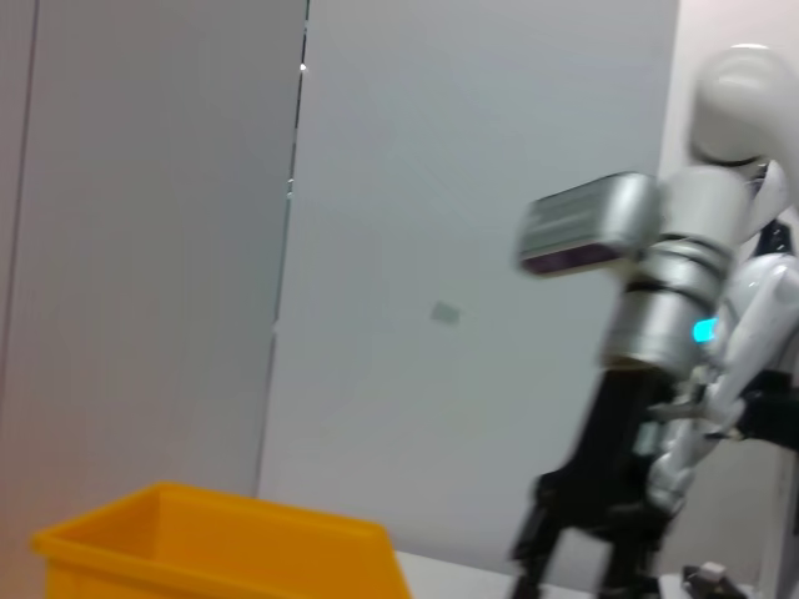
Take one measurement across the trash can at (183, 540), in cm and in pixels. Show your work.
Real span: about 22.9 cm
Edge pixels: (31, 540), (388, 540)
Span in pixels = 388 - 31 = 357 px
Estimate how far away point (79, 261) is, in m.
0.555
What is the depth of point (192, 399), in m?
0.731
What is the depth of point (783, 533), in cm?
191.9
